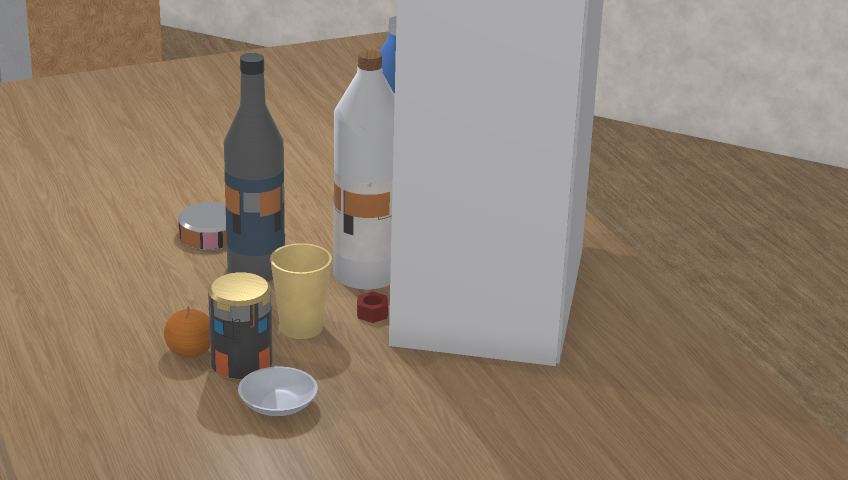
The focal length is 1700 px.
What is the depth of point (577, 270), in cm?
224.9
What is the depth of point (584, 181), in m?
2.173
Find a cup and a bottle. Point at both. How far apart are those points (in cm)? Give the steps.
Cup: pixel (301, 288), depth ≈ 205.2 cm
Bottle: pixel (253, 178), depth ≈ 214.1 cm
Difference in the image plane ≈ 15.2 cm
Depth difference = 214.1 - 205.2 = 8.9 cm
Distance = √(difference in the image plane² + depth difference²) = √(15.2² + 8.9²) = 17.6 cm
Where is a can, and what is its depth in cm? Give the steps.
Position in the image: (240, 324)
Edges: (239, 273), (241, 379)
Size in the image = √((241 - 239)² + (379 - 273)²) = 106 px
True size ≈ 12.5 cm
Depth = focal length · true size / size in the image = 1700 · 12.5 / 106 = 200.5 cm
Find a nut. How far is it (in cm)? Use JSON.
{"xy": [372, 307], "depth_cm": 212.9}
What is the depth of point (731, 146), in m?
4.506
